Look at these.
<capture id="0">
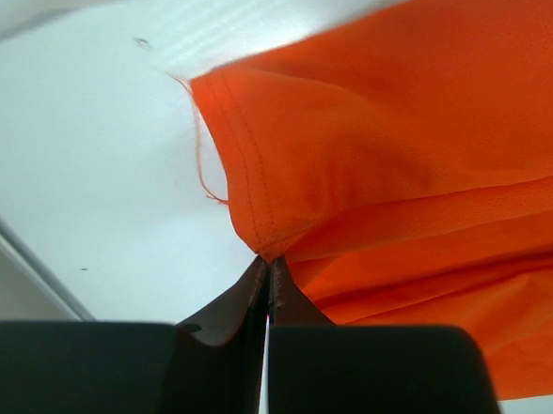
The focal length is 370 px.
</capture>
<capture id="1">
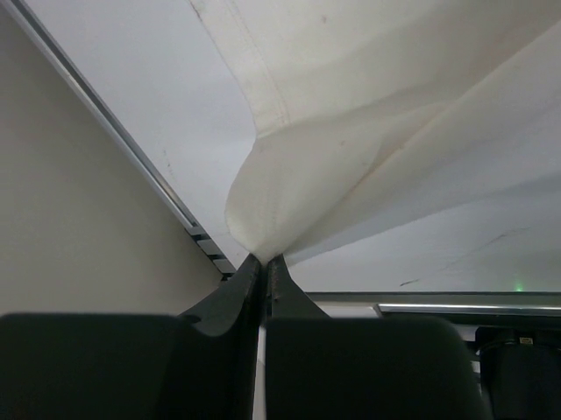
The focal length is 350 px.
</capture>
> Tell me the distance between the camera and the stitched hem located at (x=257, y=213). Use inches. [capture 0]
5.9
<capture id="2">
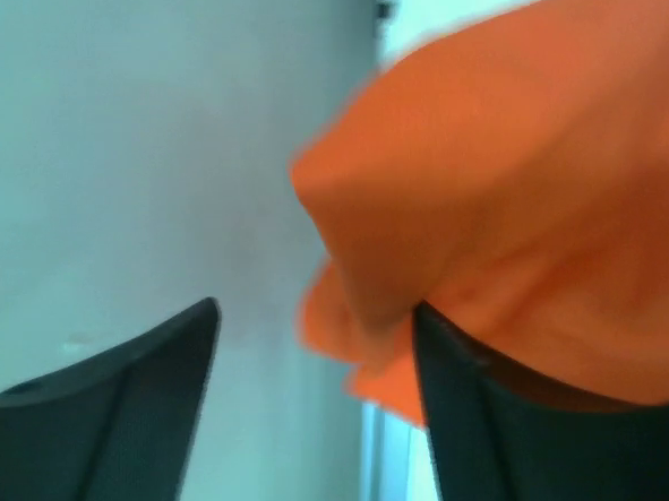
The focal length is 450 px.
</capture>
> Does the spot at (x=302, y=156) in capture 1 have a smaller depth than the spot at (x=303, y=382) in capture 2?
yes
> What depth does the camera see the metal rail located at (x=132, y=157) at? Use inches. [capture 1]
11.6
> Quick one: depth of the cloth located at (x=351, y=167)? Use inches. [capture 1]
7.5
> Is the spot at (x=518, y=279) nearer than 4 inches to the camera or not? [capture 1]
no
